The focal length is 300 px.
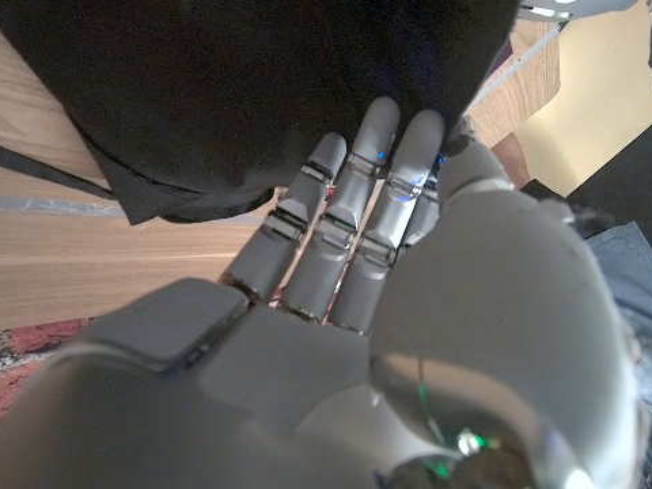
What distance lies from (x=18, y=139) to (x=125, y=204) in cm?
8.1

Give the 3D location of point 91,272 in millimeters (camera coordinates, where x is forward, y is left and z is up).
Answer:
(434, 292, -34)

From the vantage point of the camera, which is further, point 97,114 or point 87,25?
point 97,114

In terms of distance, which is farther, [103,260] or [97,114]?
[103,260]

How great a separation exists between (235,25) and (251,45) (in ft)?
0.053

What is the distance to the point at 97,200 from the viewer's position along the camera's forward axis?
338mm

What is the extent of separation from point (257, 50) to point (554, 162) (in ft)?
5.682

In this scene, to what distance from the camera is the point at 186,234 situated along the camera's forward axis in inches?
17.60

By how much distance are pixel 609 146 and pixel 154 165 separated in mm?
1821

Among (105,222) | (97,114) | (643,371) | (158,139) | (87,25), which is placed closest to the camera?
(87,25)

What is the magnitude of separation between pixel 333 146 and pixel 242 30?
16.0cm

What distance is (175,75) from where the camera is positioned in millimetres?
251

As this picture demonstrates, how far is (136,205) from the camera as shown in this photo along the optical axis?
33.6 centimetres

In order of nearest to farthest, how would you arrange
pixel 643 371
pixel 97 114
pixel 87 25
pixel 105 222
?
1. pixel 87 25
2. pixel 97 114
3. pixel 105 222
4. pixel 643 371

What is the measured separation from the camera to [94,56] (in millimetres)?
225

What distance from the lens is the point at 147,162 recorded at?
0.297m

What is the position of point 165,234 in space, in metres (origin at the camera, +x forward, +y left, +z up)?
(0.428, 0.203, 0.011)

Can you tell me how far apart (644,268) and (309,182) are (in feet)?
3.938

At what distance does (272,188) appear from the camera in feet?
1.265

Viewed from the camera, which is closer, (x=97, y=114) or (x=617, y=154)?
(x=97, y=114)

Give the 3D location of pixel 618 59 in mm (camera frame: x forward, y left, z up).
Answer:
(1219, -1337, 787)

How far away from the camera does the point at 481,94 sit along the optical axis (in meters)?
0.440

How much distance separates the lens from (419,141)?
11.2 cm
